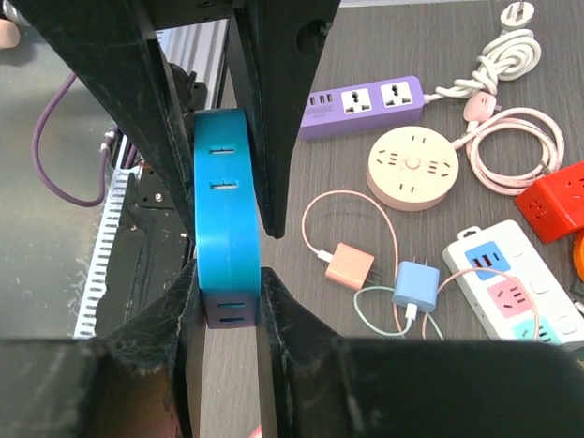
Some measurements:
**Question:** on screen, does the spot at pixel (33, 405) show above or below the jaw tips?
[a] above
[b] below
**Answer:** b

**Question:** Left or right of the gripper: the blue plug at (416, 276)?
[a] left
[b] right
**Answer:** b

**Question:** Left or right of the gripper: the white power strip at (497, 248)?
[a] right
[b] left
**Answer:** a

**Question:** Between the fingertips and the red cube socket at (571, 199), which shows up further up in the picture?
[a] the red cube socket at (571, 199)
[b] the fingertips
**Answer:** a

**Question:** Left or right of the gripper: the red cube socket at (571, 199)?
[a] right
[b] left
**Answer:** a

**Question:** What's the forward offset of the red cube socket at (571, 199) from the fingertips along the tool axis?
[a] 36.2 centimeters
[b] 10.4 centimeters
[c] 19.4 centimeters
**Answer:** c

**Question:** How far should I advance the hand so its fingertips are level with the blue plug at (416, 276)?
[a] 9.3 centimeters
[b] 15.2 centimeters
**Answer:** b

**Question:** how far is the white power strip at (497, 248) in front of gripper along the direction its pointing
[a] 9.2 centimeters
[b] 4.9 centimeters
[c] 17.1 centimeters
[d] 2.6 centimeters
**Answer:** c

